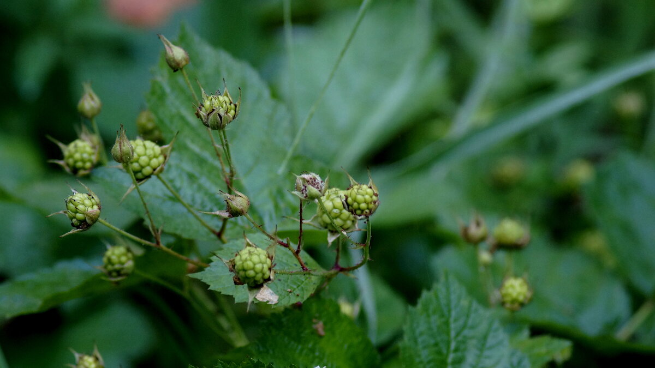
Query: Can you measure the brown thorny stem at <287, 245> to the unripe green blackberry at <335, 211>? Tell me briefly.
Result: Roughly 1.6 cm.
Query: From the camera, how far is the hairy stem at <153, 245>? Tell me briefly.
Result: Depth: 22.5 cm.
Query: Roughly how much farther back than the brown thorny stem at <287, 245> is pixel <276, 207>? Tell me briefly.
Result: Looks like 4.1 cm.
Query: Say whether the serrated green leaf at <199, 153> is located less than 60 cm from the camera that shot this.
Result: yes
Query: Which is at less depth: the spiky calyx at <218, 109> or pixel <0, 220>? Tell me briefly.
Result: The spiky calyx at <218, 109> is nearer.
